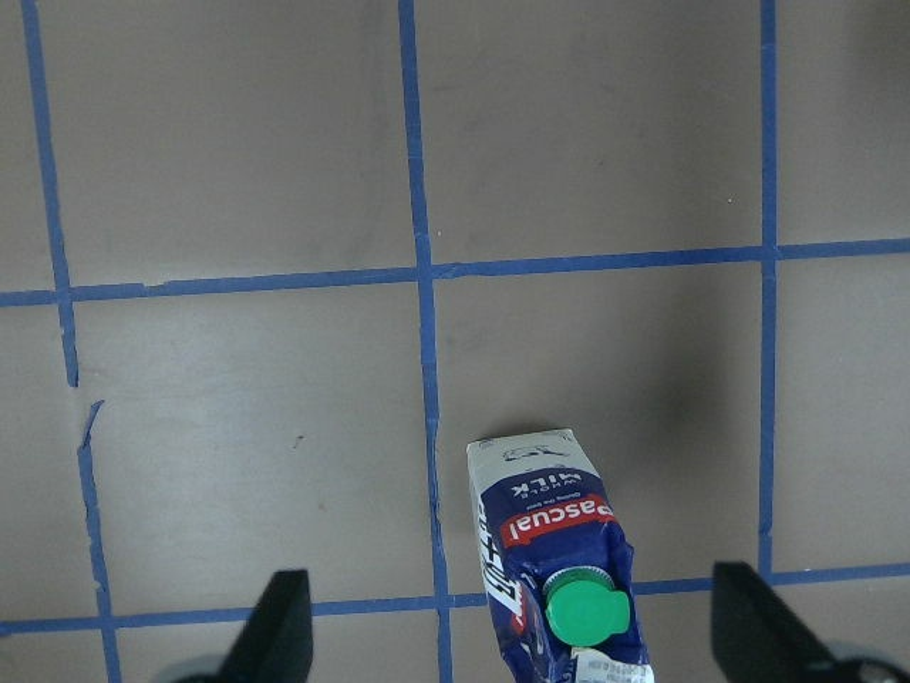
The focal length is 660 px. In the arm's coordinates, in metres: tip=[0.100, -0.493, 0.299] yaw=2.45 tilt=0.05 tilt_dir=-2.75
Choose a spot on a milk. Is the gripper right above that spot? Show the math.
Milk: at (546, 548)
Going straight down, the gripper lands at: (467, 394)
Error right in the picture ~ 0.029 m
Error up in the picture ~ -0.044 m
Picture right, in the arm's axes = (cos(yaw), sin(yaw)) = (cos(2.45), sin(2.45)) = (-0.770, 0.638)
Picture up, in the arm's axes = (-sin(yaw), cos(yaw)) = (-0.638, -0.770)
Move = error right * picture right + error up * picture up = 0.029 * (-0.770, 0.638) + (-0.044) * (-0.638, -0.770) = (0.006, 0.052) m
New position = tip + move = (0.100, -0.493) + (0.006, 0.052) = (0.106, -0.441) m
Distance to move = sqrt(0.006**2 + 0.052**2) = 0.052 m
Lined up (within 0.02 m)? 0.052 >= 0.02, so no
